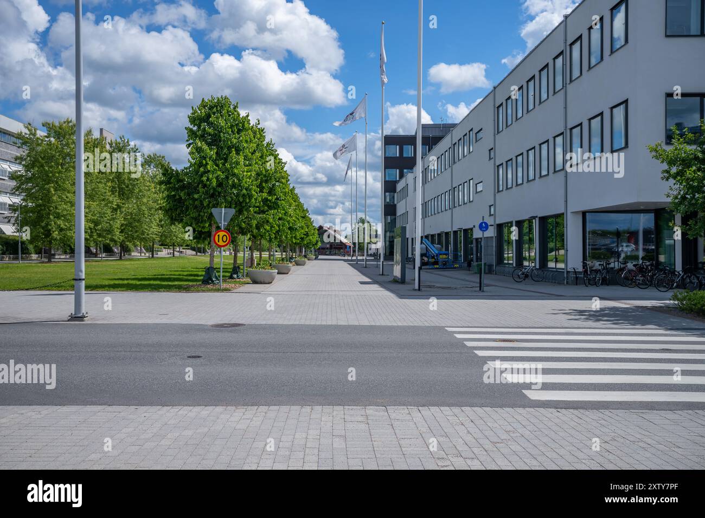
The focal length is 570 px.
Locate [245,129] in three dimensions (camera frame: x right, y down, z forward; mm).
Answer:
(-4749, -5758, 25312)

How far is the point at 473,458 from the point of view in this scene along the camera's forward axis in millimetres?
4480

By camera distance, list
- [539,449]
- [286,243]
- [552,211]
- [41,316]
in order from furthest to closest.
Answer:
[286,243], [552,211], [41,316], [539,449]

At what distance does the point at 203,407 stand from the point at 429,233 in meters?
61.1

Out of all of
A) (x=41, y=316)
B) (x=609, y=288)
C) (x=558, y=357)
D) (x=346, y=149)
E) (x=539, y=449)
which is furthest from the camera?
(x=346, y=149)

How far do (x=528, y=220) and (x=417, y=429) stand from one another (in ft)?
96.6

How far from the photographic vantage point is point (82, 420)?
5.53 meters

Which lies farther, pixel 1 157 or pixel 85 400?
pixel 1 157

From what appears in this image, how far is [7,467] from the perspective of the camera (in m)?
4.23

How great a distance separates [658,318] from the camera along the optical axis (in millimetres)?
14195

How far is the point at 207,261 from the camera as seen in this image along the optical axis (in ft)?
222

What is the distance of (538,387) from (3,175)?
89065 mm

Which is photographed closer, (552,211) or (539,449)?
(539,449)

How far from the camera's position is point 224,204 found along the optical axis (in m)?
23.1

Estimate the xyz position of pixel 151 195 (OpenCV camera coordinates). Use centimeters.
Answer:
(-2695, -845, 7638)

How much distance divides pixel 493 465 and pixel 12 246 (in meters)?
72.3

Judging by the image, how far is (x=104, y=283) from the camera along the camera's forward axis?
84.9ft

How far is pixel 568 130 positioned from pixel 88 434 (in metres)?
26.7

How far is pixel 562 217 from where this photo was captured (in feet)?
92.1

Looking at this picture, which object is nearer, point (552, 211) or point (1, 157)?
point (552, 211)

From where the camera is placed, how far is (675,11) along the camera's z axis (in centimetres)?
2178

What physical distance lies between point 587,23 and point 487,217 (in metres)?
16.5

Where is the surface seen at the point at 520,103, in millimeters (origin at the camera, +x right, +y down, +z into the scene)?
(10009, -9268, 33938)
